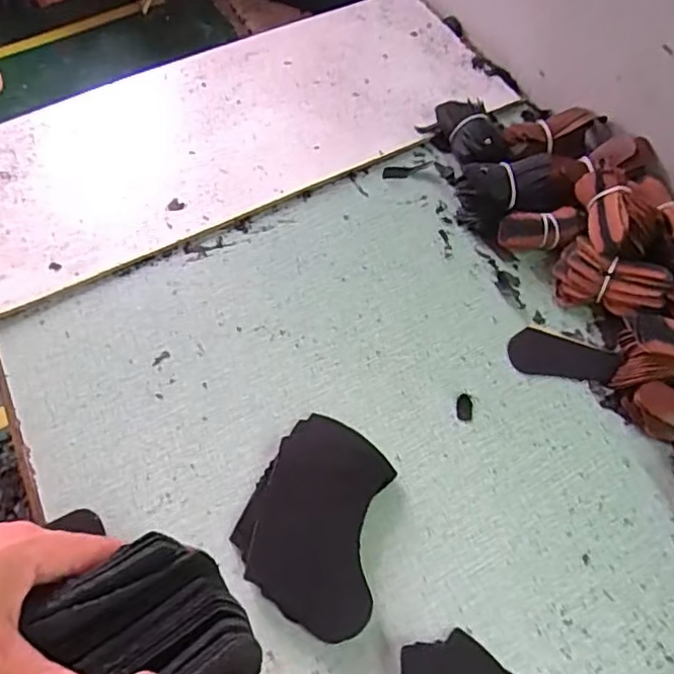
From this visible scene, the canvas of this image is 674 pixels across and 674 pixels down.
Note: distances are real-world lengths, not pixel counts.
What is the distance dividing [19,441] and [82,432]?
4.4cm

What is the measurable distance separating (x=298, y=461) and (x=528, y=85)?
16.72 inches

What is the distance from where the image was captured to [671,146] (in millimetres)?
478

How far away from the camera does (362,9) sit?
25.57 inches

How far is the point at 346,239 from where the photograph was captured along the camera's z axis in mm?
518

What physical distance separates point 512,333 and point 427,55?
12.88 inches

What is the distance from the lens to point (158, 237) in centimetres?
51.3

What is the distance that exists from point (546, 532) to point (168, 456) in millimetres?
261

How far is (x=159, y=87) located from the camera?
0.593 m

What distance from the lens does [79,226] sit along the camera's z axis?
52.1 cm

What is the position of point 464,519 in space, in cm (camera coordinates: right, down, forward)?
(8.5, 12.1, 40.8)

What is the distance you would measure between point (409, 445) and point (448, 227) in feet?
0.650

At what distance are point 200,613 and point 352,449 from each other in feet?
0.563

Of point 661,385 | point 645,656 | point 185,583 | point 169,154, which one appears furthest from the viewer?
point 169,154

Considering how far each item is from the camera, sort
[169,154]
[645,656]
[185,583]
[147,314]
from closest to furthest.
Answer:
1. [185,583]
2. [645,656]
3. [147,314]
4. [169,154]

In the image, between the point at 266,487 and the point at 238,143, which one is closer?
the point at 266,487

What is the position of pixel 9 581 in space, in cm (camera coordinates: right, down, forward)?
(-13.2, 9.8, 24.6)

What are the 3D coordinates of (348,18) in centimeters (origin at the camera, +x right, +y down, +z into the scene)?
(1.2, -34.1, 63.9)

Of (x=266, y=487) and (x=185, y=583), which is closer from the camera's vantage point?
(x=185, y=583)

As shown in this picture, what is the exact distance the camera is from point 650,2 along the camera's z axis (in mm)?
445

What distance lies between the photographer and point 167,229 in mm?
518

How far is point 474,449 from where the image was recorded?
1.415ft
